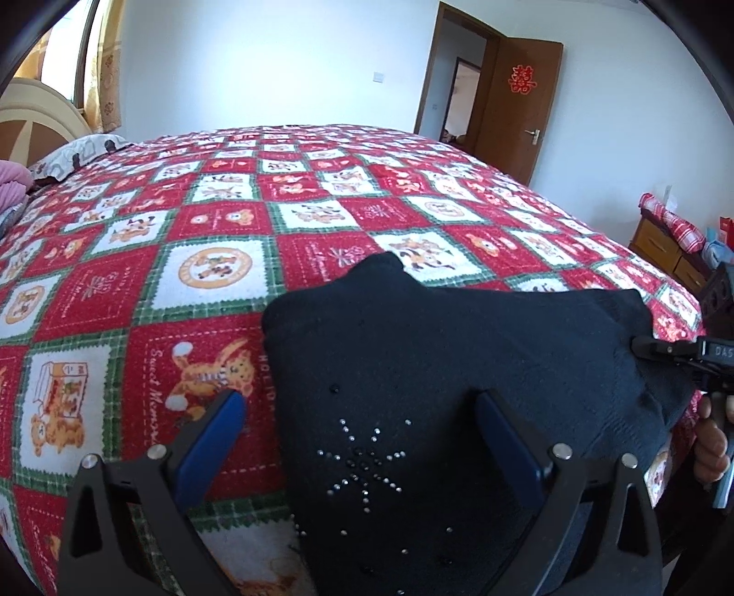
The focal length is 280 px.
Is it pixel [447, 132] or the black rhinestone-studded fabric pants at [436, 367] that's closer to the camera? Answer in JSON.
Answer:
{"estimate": "black rhinestone-studded fabric pants at [436, 367]"}
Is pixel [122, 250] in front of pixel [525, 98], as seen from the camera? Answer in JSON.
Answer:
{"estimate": true}
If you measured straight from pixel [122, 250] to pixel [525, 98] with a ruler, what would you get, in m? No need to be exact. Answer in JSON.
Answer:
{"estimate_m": 3.02}
